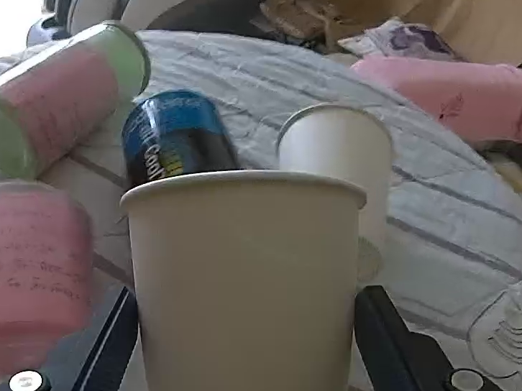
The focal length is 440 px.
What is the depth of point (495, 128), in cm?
99.0
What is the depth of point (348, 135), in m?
0.234
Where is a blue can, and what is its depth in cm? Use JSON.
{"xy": [174, 133], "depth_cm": 22.2}
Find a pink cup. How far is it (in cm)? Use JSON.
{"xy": [22, 256], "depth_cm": 15.1}
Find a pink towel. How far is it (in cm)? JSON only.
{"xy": [482, 100], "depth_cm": 92.8}
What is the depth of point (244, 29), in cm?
191.4
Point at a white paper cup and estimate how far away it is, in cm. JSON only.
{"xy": [242, 259], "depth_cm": 9.5}
